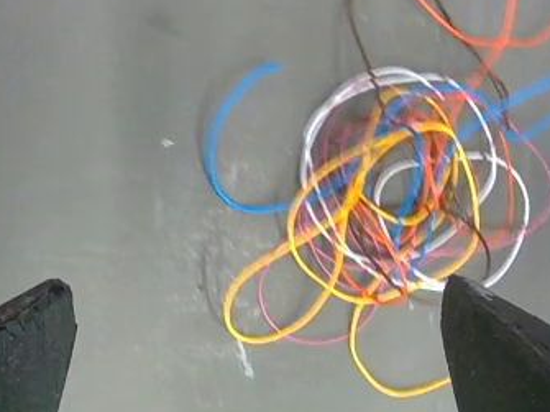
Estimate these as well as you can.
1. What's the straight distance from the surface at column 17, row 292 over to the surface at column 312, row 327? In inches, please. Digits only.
5.9
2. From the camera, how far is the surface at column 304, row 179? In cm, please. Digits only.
32.9
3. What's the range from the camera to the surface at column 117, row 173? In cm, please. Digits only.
29.0
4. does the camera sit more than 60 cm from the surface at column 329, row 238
no
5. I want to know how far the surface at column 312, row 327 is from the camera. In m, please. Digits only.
0.342
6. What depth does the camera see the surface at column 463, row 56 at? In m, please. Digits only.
0.363
